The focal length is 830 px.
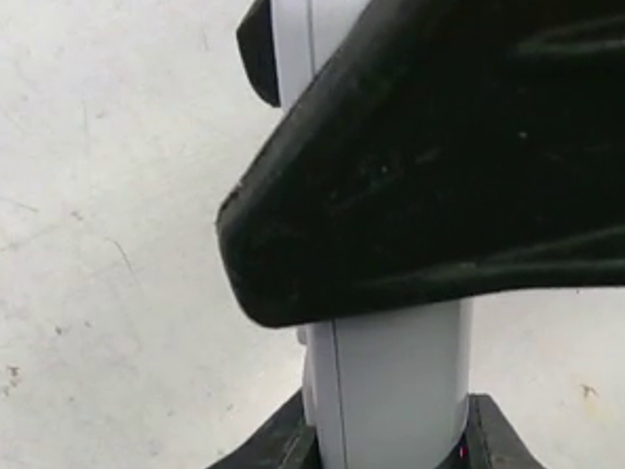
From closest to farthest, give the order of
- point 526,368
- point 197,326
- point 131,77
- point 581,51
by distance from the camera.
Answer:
point 581,51 → point 197,326 → point 526,368 → point 131,77

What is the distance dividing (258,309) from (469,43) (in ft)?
0.111

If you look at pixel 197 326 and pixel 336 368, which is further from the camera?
pixel 197 326

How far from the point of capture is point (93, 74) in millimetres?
421

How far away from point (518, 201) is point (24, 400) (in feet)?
0.917

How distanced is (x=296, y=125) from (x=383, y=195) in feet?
0.033

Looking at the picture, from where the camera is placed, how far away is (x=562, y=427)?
0.383m

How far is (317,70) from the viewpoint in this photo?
81 mm

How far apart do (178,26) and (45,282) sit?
0.172m

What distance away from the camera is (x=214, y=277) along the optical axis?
37.4cm

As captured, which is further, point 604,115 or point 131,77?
point 131,77

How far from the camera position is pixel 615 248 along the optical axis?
0.255ft

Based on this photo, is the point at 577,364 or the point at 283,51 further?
the point at 577,364

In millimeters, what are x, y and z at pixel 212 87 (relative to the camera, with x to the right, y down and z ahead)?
(-49, -74, 441)

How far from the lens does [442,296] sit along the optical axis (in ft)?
0.275

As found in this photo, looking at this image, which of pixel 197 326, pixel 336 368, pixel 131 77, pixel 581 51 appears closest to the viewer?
pixel 581 51

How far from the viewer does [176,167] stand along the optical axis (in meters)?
0.404

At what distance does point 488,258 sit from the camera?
0.081 m

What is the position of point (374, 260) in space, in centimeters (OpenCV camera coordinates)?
(0.6, 0.3, 8.2)

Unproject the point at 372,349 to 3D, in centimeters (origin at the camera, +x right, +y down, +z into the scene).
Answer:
(0.7, 1.4, 10.1)

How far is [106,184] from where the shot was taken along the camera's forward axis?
387 millimetres

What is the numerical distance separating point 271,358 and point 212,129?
0.126 meters
